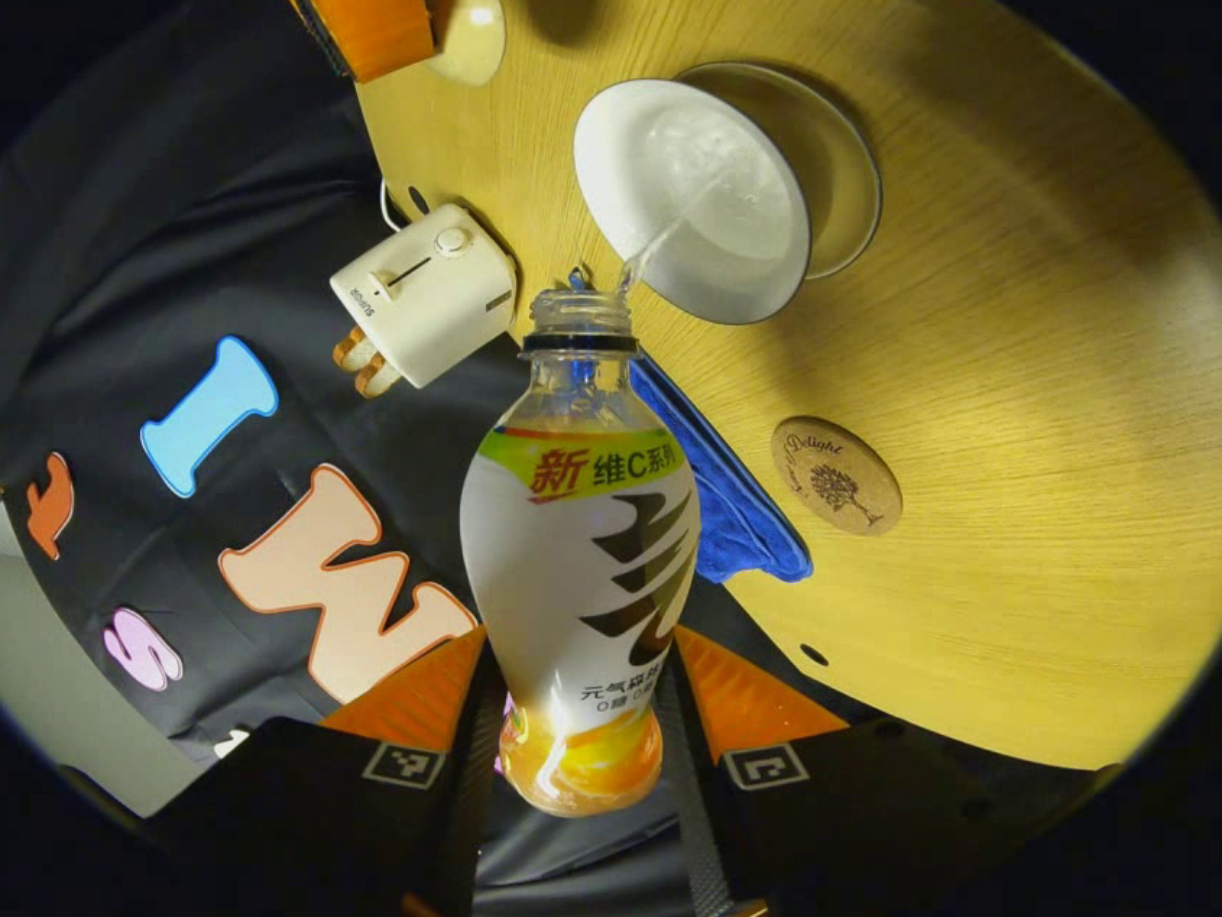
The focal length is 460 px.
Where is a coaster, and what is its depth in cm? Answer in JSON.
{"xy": [836, 478], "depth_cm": 24.2}
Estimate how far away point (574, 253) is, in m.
0.32
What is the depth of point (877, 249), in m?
0.13
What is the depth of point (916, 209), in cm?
10.2
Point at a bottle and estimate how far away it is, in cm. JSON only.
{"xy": [582, 566], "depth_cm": 8.9}
